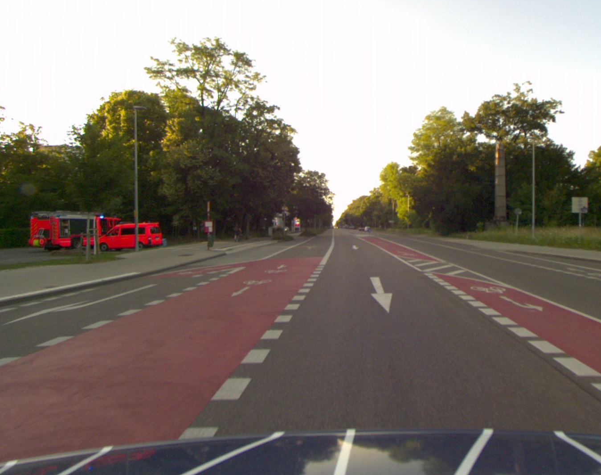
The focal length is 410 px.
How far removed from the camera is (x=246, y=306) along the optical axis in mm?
8912

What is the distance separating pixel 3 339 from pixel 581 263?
69.1 ft

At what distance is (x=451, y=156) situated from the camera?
172 feet

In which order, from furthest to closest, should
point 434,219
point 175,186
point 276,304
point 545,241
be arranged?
point 434,219
point 175,186
point 545,241
point 276,304

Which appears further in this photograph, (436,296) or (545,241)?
(545,241)

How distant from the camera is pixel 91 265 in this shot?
758 inches

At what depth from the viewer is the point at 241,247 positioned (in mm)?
30463

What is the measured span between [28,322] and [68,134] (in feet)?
41.1

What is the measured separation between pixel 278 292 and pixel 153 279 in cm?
671

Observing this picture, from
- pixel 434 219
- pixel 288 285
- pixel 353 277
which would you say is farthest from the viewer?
pixel 434 219

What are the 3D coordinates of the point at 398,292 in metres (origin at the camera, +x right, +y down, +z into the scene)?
(2.51, 1.37, 9.93)

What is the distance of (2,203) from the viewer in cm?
4697

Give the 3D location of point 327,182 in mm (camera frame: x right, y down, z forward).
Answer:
(5006, -9366, 67812)

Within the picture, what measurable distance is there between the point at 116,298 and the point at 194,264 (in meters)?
9.19

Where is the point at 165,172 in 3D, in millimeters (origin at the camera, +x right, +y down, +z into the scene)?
(-12615, -6292, 41109)

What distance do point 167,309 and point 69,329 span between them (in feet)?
6.04

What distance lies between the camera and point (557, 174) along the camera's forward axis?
45.3m

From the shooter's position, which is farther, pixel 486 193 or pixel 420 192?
pixel 420 192

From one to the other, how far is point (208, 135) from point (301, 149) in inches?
394

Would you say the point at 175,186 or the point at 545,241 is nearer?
the point at 545,241

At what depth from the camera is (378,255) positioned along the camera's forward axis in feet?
70.0

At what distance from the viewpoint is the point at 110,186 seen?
19554mm

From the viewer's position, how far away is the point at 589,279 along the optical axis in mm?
11862
